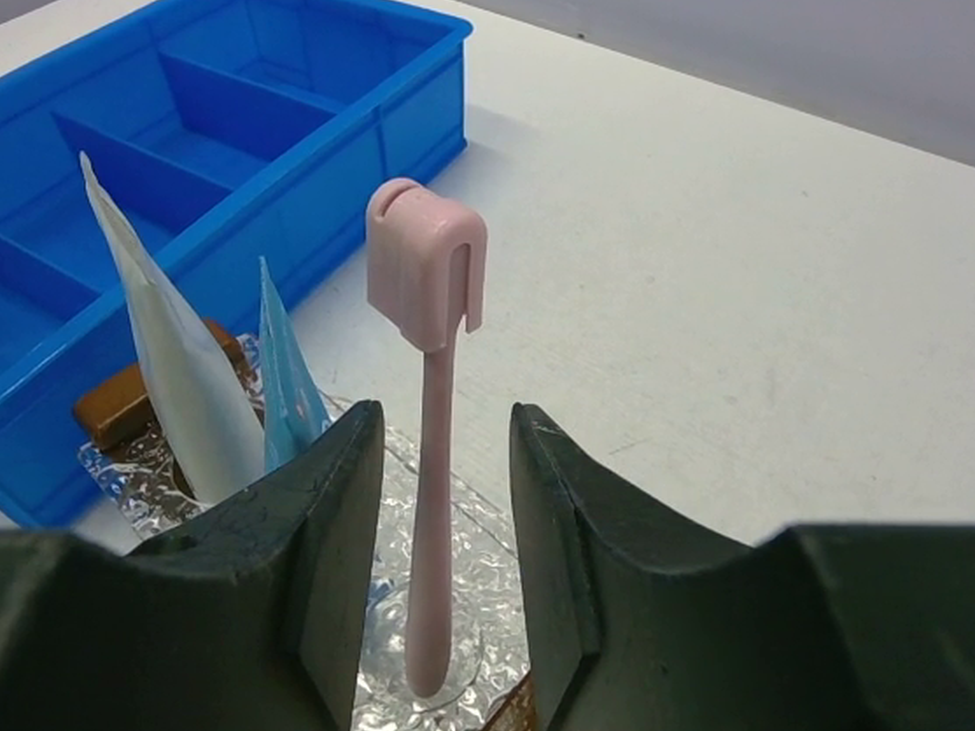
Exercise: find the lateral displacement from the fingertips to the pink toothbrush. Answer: About 0.3 cm to the left.
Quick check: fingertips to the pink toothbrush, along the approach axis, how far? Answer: Estimated 1.0 cm.
